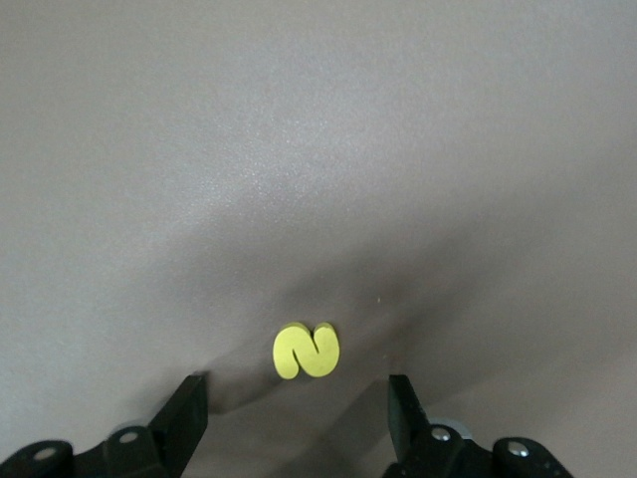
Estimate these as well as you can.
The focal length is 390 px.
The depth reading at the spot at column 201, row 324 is 14.9cm.
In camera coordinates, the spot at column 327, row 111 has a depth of 14.5cm.
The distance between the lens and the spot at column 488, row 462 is 10.4cm.
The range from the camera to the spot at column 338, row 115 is 14.5cm.
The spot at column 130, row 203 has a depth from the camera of 14.6cm.
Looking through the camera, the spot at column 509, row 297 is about 15.1cm away.
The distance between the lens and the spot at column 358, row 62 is 14.4cm.
